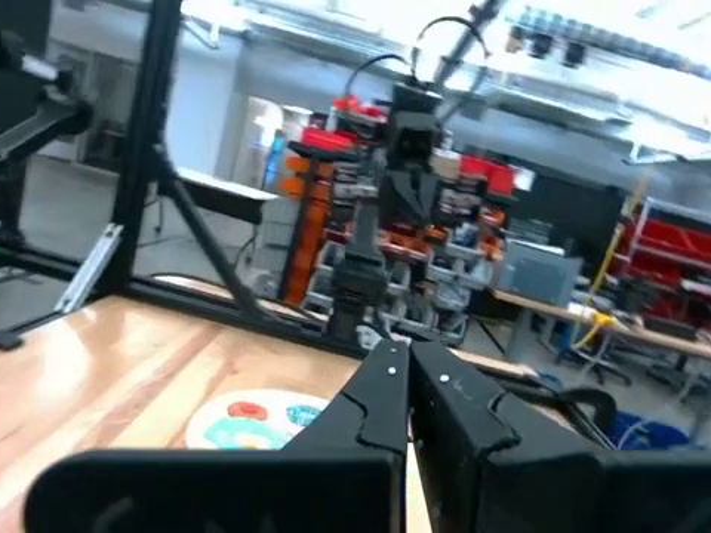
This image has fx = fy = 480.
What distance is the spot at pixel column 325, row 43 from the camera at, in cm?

approx. 442.6 cm

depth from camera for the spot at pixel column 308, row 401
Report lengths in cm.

approx. 53.4 cm

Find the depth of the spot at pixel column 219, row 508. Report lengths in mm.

approx. 34 mm

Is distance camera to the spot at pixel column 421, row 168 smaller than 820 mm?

yes

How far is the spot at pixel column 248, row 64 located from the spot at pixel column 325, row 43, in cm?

approx. 75.6 cm

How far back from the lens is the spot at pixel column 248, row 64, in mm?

approx. 4522 mm

